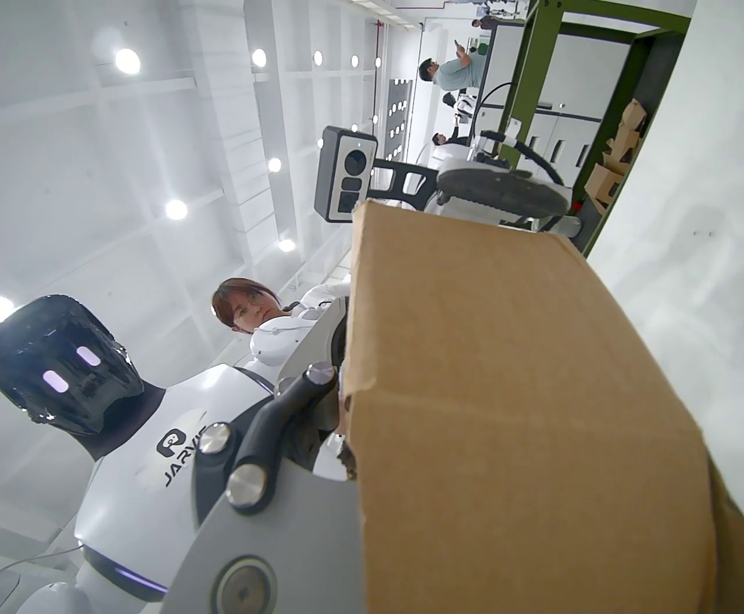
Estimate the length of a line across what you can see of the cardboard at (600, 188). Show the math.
Physical span ≈ 7.5 cm
Edge pixels: (595, 199), (609, 170)
Span in the image = √((609 − 595)² + (199 − 170)²) = 32 px
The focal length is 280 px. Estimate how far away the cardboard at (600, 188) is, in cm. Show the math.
Depth = focal length × physical span ÷ span in the image = 280 × 7.5 ÷ 32 = 65.6 cm
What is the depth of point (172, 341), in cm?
384.6
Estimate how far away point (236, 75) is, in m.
3.70
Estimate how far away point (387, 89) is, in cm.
598.8
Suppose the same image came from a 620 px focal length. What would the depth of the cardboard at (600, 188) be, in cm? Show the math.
Depth = focal length × physical span ÷ span in the image = 620 × 7.5 ÷ 32 = 145.3 cm
